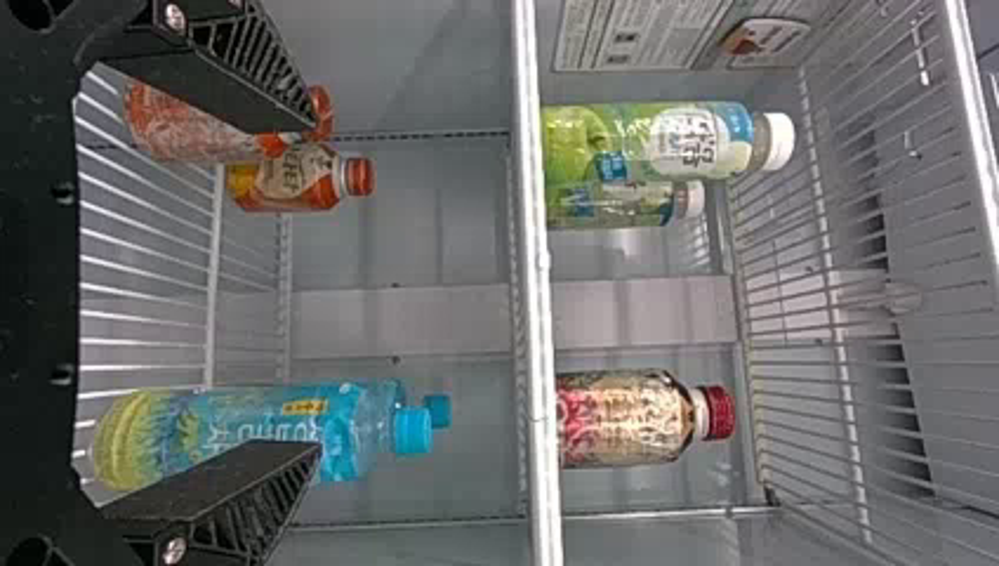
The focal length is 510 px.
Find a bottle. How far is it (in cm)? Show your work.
Position in the image: (632, 418)
Endpoints: (643, 371), (648, 463)
Size in the image = sqrt((648 - 643)**2 + (463 - 371)**2) = 92 px
Physical size ~ 6.1 cm
Distance = focal length * physical size / size in the image = 510 * 6.1 / 92 = 33.8 cm
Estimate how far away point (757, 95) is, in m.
0.558
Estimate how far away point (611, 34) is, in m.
0.458
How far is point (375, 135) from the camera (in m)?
0.639
